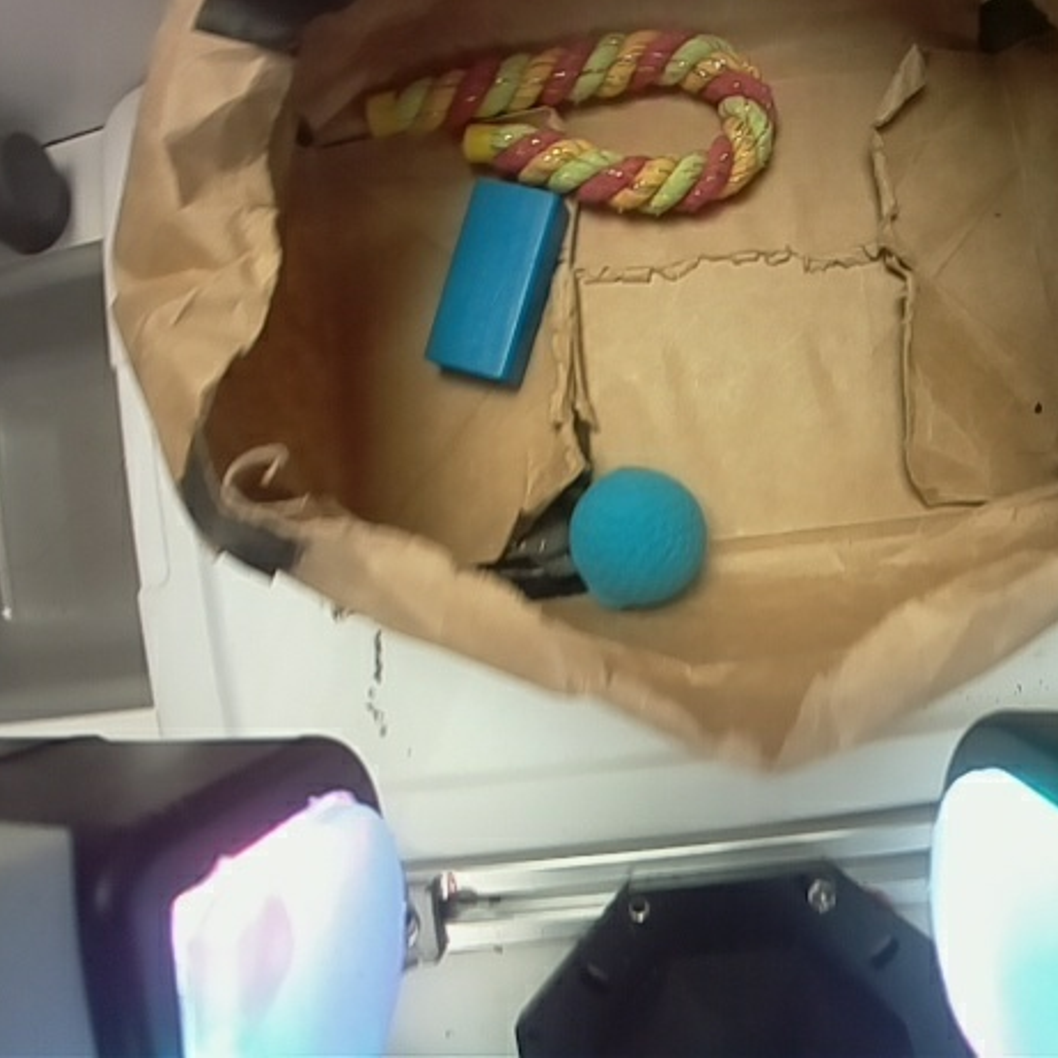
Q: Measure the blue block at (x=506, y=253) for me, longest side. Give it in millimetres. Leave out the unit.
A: 63
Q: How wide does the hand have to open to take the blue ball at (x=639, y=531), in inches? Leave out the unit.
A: 1.6
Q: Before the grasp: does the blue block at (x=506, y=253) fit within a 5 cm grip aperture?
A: yes
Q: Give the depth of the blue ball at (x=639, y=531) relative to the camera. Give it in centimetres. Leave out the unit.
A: 21.9
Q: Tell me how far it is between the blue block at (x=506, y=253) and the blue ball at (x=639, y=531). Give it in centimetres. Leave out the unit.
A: 10.0
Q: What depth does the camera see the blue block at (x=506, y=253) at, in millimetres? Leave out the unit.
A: 240
